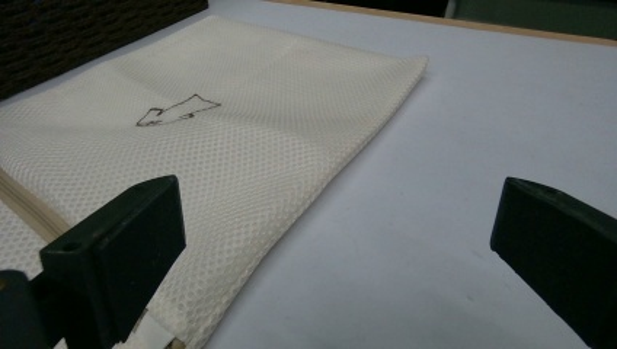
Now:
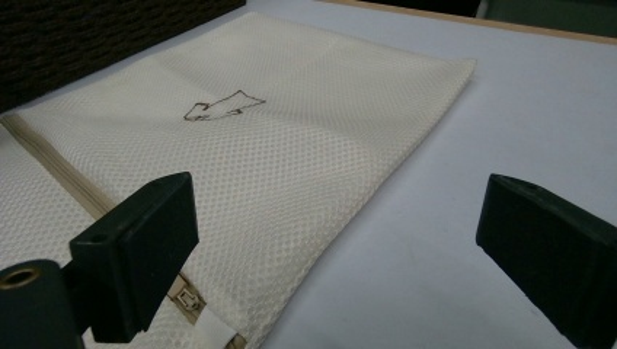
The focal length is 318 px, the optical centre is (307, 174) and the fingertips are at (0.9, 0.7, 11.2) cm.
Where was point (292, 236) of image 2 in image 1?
[235, 237]
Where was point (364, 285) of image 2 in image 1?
[308, 282]
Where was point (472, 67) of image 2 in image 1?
[424, 64]
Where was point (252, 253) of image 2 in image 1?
[194, 256]
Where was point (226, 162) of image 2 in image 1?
[174, 166]
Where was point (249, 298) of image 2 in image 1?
[188, 302]
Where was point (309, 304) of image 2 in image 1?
[250, 304]
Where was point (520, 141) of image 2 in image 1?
[472, 136]
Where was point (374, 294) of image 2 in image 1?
[318, 290]
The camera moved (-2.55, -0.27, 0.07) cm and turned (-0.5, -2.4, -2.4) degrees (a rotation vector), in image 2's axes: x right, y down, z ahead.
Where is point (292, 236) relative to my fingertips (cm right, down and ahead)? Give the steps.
In image 1: (235, 237)
Lens distortion: small
With the camera's turn undone = (235, 237) rotated by (0.5, 2.4, 2.4) degrees = (247, 231)
Disparity in x = 247 - 292 = -45 px
Pixels from centre = 247 - 307 = -60 px
Depth = (focal length * move right - pixels from centre * move ahead) / disparity = (318 * (-2.55) - (-60) * 0.07) / (-45) = (-810.9 - (-4.2)) / (-45) = -806.7 / (-45) = 17.9 cm
Right of the camera = (x - centre x) * depth / focal length = (292 - 307) * 17.9 / 318 = -0.8 cm
Down from the camera = (y - centre y) * depth / focal length = (236 - 174) * 17.9 / 318 = 3.5 cm
From the fingertips = (right, down, depth) - fingertips = (-0.8, 3.5, 17.9) - (0.9, 0.7, 11.2) = (-1.7, 2.8, 6.7) cm
Would the fingertips close on that exact spot? no
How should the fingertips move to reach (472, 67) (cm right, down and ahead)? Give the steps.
In image 1: (424, 64)
Lens distortion: small
With the camera's turn undone = (424, 64) rotated by (0.5, 2.4, 2.4) degrees = (444, 64)
Disparity in x = 444 - 472 = -28 px
Pixels from centre = 444 - 307 = 137 px
Depth = (focal length * move right - pixels from centre * move ahead) / disparity = (318 * (-2.55) - 137 * 0.07) / (-28) = (-810.9 - 9.59) / (-28) = -820.49 / (-28) = 29.3 cm
Right of the camera ≈ 15.3 cm
Down from the camera ≈ -10.0 cm
From the fingertips = (right, down, depth) - fingertips = (15.3, -10.0, 29.3) - (0.9, 0.7, 11.2) = (14.4, -10.7, 18.1) cm
Would the fingertips close on that exact spot? no
